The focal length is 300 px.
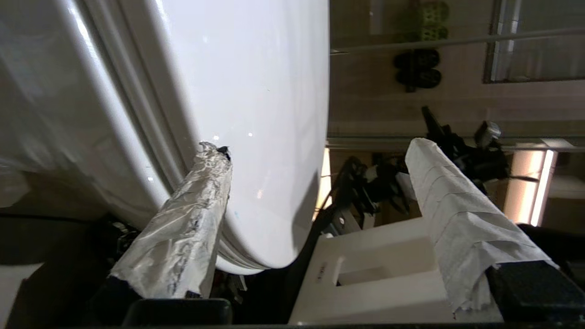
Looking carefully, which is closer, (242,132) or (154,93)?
(154,93)

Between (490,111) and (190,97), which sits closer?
(190,97)

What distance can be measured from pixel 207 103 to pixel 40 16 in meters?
0.087

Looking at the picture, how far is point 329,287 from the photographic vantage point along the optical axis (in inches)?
15.99

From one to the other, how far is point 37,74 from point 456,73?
2.035 metres

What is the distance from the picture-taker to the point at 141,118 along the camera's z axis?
0.170 meters

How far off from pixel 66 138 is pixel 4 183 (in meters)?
0.419

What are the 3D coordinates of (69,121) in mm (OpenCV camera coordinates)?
(-137, -30, 180)

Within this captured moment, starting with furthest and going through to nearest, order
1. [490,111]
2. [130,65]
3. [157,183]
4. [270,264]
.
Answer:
[490,111], [270,264], [157,183], [130,65]

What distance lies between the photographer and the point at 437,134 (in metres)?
0.633

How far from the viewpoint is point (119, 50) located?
0.485 ft

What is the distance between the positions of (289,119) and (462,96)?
1.846m

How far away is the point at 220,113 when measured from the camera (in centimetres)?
20.2

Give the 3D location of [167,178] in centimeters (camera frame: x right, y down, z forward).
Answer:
(-8.4, 0.6, 19.9)

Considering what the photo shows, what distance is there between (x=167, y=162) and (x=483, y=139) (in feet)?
2.031

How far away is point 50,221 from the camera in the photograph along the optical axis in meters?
0.504

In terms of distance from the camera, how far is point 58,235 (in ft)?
1.664

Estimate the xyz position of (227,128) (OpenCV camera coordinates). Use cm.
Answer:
(-4.6, -2.9, 21.1)

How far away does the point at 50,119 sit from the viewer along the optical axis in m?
0.185

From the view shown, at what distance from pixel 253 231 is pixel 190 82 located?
0.141m

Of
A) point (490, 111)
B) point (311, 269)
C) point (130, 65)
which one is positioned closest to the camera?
point (130, 65)

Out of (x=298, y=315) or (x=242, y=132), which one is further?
(x=298, y=315)

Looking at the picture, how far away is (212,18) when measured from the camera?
0.188m
